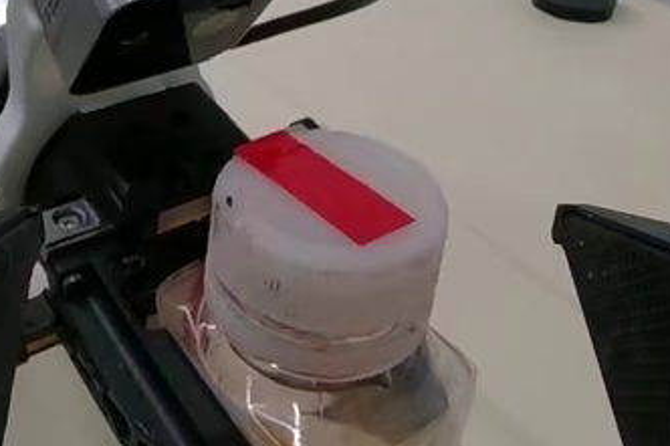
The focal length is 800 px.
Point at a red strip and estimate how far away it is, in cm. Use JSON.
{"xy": [281, 156], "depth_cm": 15.1}
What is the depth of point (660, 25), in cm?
63.4
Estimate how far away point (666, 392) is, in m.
0.080
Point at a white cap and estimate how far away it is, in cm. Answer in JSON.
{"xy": [307, 301], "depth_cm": 12.9}
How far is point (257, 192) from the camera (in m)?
0.142
